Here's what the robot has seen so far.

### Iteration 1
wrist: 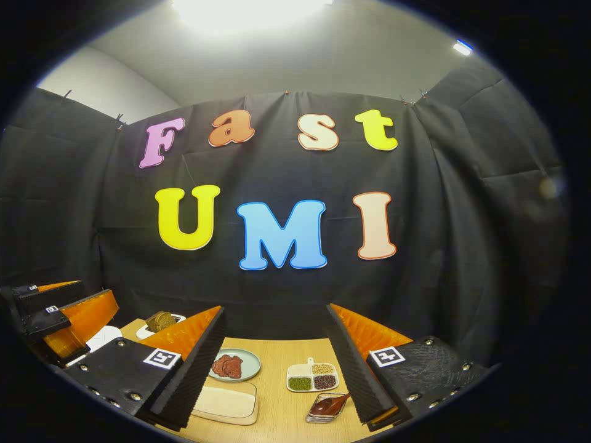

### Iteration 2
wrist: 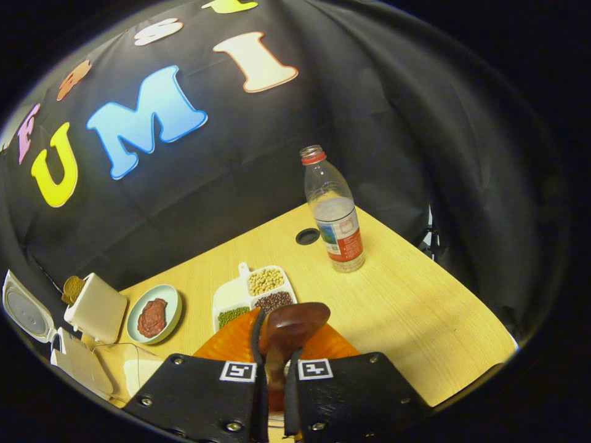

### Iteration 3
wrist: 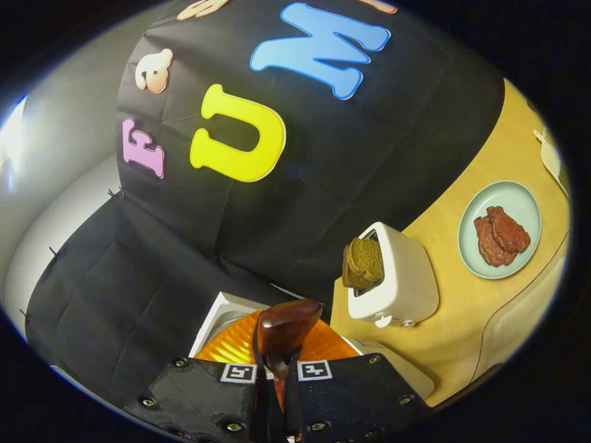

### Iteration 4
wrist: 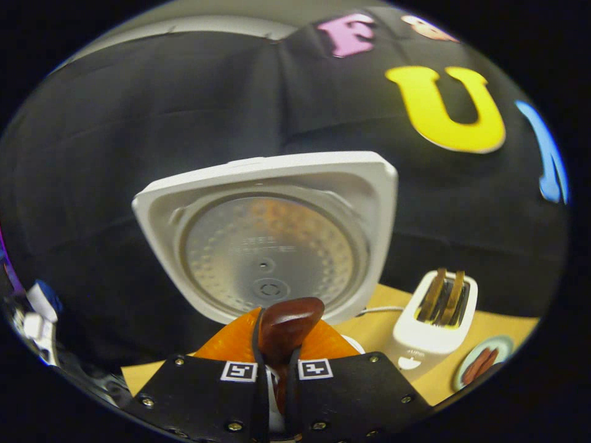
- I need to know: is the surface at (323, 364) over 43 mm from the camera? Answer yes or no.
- Yes
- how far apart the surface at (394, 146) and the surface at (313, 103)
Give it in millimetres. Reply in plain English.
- The segment joining the surface at (394, 146) and the surface at (313, 103) has a length of 329 mm.
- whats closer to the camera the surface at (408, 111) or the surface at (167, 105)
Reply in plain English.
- Comparing how far the surface at (408, 111) and the surface at (167, 105) are from the camera, the nearer is the surface at (408, 111).
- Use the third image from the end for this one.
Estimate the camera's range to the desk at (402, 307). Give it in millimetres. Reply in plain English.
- The camera depth at the desk at (402, 307) is 220 mm.
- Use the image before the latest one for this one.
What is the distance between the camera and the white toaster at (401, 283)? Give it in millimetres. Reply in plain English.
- The range from the camera to the white toaster at (401, 283) is 280 mm.
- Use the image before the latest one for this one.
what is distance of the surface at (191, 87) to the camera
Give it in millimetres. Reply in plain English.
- The camera sees the surface at (191, 87) at a depth of 403 mm.
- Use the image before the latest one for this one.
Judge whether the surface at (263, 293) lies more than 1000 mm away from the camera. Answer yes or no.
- No
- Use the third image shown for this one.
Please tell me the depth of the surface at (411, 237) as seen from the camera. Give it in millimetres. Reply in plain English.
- Judging by eye, the surface at (411, 237) is 510 mm from the camera.
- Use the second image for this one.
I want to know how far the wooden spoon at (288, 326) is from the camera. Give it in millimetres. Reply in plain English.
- The camera depth at the wooden spoon at (288, 326) is 76 mm.
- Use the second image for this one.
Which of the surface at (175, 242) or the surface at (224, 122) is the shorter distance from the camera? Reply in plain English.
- Between the surface at (175, 242) and the surface at (224, 122), the one more in the foreground is the surface at (224, 122).
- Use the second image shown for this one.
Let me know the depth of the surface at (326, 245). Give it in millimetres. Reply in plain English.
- From the lens, the surface at (326, 245) is about 296 mm away.
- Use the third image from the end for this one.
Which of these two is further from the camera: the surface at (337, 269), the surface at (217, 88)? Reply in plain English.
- Of the surface at (337, 269) and the surface at (217, 88), the one with the larger depth is the surface at (217, 88).
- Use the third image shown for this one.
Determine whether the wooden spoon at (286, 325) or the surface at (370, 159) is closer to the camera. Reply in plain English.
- Of the wooden spoon at (286, 325) and the surface at (370, 159), the shallower in depth is the wooden spoon at (286, 325).
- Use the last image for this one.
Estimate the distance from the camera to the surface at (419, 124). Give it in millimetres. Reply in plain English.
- The range from the camera to the surface at (419, 124) is 378 mm.
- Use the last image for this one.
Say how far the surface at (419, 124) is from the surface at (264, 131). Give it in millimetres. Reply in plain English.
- Measured in 3D, the distance from the surface at (419, 124) to the surface at (264, 131) is 534 mm.
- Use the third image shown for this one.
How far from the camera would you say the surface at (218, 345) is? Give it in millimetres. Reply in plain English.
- The camera is separated from the surface at (218, 345) by 68 mm.
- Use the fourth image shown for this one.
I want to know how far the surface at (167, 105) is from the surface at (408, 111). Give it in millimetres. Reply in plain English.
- Between the surface at (167, 105) and the surface at (408, 111), the distance is 836 mm.
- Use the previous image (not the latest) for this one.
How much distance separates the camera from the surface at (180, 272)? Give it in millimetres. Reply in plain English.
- The surface at (180, 272) appears at a camera distance of 777 mm.
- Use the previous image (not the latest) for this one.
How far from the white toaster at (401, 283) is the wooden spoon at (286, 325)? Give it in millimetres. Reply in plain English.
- The straight-line distance between the wooden spoon at (286, 325) and the white toaster at (401, 283) is 288 mm.
